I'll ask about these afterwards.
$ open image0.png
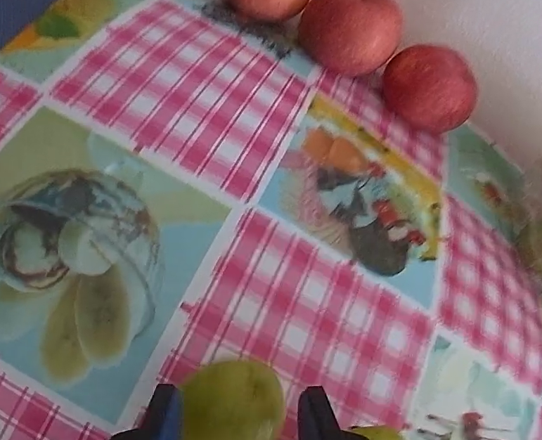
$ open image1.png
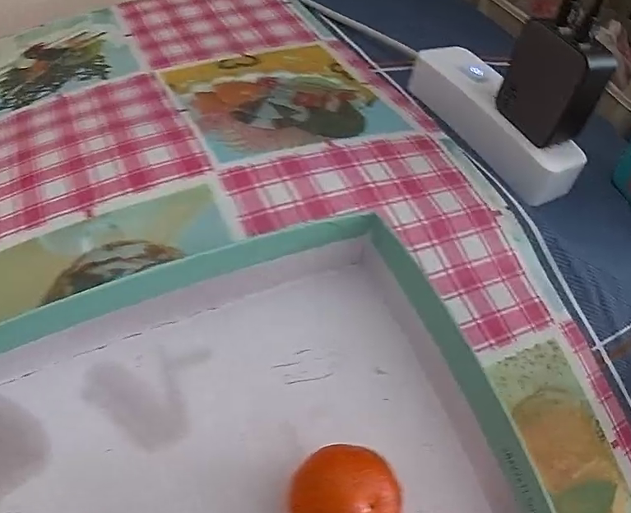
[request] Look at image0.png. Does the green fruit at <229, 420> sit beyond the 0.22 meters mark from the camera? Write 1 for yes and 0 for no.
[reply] 0
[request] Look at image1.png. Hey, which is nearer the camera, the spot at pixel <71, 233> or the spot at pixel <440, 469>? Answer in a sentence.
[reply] The spot at pixel <440, 469> is closer.
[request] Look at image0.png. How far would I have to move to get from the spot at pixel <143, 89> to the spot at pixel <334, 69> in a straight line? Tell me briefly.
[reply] About 0.154 meters apart.
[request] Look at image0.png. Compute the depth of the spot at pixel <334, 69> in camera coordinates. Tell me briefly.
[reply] Around 0.311 meters.
